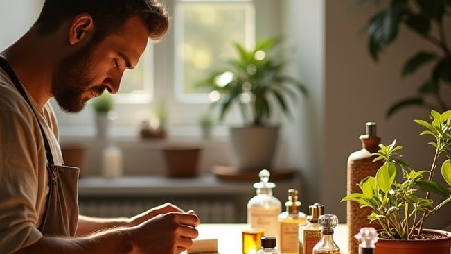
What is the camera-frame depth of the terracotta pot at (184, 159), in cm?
406.2
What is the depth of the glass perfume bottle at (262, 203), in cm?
232.2
